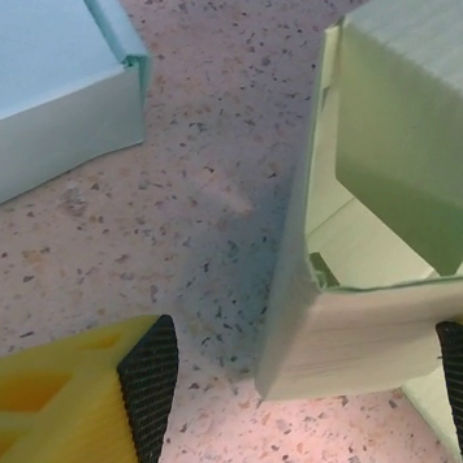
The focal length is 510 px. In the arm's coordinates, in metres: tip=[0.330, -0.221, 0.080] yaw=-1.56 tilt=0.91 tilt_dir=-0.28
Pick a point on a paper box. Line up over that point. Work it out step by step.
Paper box: at (20, 60)
Where the gripper would land: (311, 344)
Gap right in the image ≈ -0.064 m
Gap up in the image ≈ 0.063 m
Image right, in the arm's axes = (cos(yaw), sin(yaw)) = (cos(-1.56), sin(-1.56)) = (0.011, -1.000)
Image up, in the arm's axes = (-sin(yaw), cos(yaw)) = (1.000, 0.011)
Move = gap right × image right + gap up × image up = -0.064 × (0.011, -1.000) + 0.063 × (1.000, 0.011) = (0.062, 0.065) m
Target = tip + move = (0.330, -0.221) + (0.062, 0.065) = (0.392, -0.156) m
Distance to move = √(0.062² + 0.065²) = 0.090 m
Lined up to begin with (within 0.02 m)? 0.090 ≥ 0.02, so no
